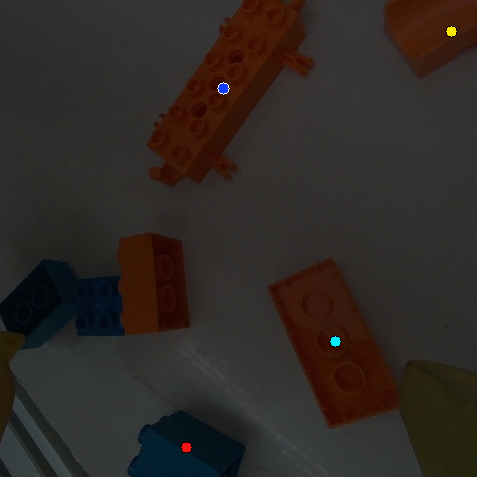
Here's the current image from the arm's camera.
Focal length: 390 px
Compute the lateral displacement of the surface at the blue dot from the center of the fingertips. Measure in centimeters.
right by 0.8 centimeters

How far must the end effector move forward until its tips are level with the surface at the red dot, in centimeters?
4.1 centimeters

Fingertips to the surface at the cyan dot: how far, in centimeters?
9.2 centimeters

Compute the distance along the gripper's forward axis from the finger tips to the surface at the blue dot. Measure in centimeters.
14.1 centimeters

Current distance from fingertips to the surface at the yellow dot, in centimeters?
17.1 centimeters

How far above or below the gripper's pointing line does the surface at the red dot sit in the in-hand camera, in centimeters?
down by 8.5 centimeters

